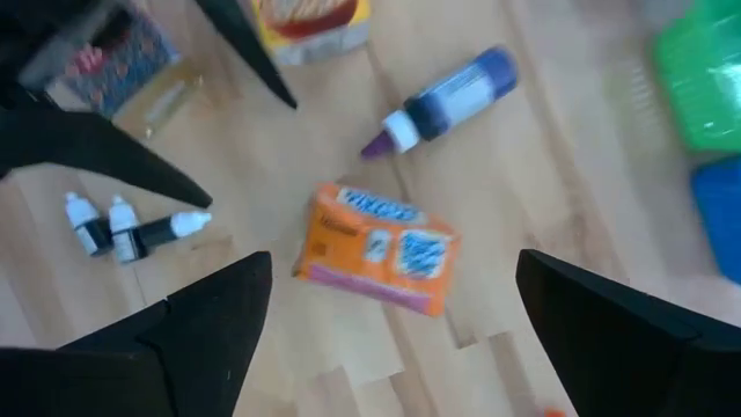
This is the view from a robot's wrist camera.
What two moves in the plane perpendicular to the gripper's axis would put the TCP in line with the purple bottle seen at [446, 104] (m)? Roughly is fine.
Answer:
0.04 m right; 0.03 m up
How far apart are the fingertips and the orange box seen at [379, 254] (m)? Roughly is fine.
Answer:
0.05 m
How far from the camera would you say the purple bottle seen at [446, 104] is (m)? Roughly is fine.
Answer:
0.25 m
